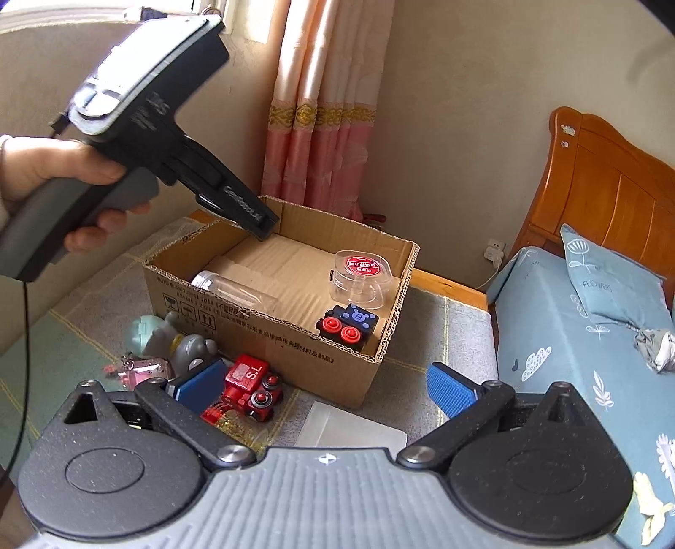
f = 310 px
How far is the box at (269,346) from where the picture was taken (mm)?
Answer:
roughly 271 mm
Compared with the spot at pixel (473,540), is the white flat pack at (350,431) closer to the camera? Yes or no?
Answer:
no
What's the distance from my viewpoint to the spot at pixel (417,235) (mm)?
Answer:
roughly 1391 mm
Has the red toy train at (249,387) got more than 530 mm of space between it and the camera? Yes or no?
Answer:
no
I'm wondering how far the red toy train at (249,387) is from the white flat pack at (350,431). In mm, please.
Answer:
roughly 96 mm
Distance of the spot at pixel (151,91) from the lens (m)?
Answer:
roughly 0.107 m
